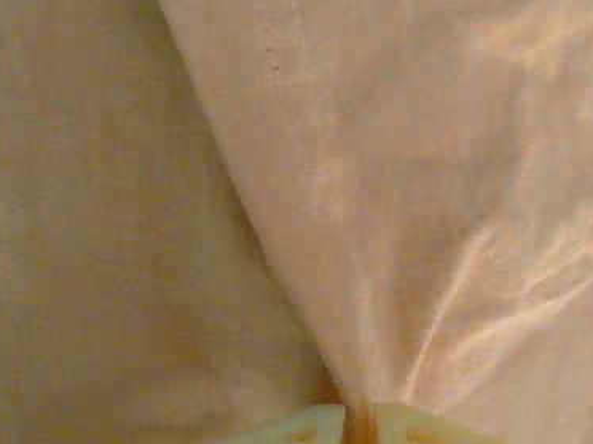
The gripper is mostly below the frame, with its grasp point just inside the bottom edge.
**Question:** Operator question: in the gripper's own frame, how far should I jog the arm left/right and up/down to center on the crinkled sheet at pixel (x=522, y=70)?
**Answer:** It's 3.1 cm right and 4.3 cm up.

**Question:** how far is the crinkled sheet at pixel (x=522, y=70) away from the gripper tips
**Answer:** I'd put it at 7.3 cm.

